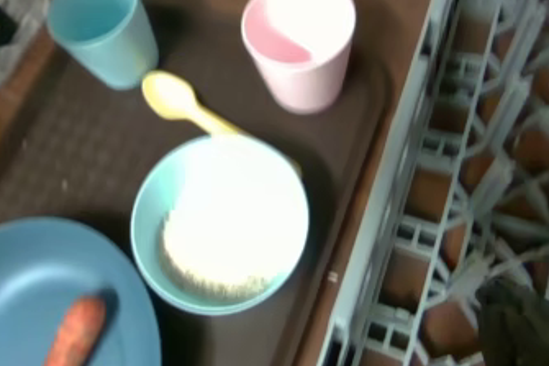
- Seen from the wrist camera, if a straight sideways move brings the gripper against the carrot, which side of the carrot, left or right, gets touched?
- right
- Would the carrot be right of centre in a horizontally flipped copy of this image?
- yes
